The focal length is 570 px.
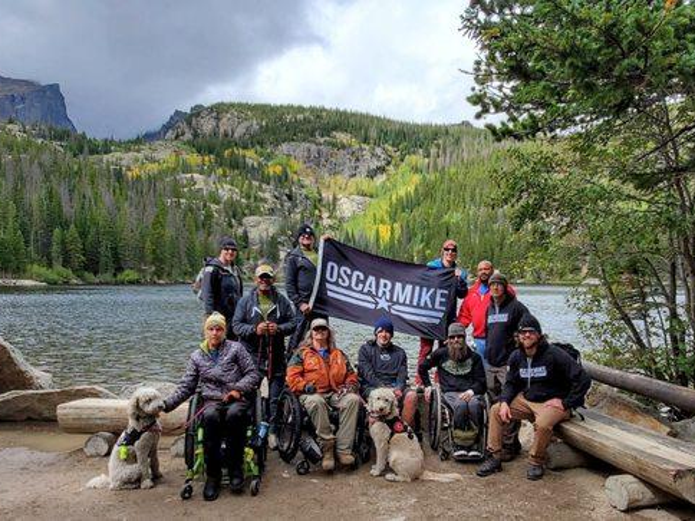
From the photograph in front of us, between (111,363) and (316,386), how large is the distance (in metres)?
18.1

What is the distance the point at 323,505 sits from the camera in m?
5.68

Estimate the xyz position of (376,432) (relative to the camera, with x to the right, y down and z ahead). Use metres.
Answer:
(0.34, 1.99, 6.56)

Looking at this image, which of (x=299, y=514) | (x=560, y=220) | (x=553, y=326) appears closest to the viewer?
(x=299, y=514)

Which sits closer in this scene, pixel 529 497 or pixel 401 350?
pixel 529 497

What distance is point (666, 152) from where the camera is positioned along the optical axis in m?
9.21

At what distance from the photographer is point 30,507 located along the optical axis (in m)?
5.67

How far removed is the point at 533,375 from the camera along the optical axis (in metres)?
6.73

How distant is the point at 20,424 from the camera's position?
357 inches

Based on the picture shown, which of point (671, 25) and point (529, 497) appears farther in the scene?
point (529, 497)

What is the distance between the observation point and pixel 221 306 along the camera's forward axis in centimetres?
806

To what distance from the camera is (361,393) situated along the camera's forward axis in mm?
7221

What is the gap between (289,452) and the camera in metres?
6.74

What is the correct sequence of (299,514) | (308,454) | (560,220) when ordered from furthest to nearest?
(560,220)
(308,454)
(299,514)

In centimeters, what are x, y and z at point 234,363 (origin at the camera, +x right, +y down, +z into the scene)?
(-131, 120, 654)

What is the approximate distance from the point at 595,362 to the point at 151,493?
8.66 metres

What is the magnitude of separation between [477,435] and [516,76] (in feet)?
13.9

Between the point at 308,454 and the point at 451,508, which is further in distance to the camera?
the point at 308,454

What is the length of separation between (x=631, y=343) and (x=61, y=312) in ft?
135

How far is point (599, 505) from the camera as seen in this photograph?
18.3ft

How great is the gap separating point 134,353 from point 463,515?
2214 cm

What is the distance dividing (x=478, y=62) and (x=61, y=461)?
7.46 meters

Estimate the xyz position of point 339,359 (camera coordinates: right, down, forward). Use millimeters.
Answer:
(-102, 1256, 7179)
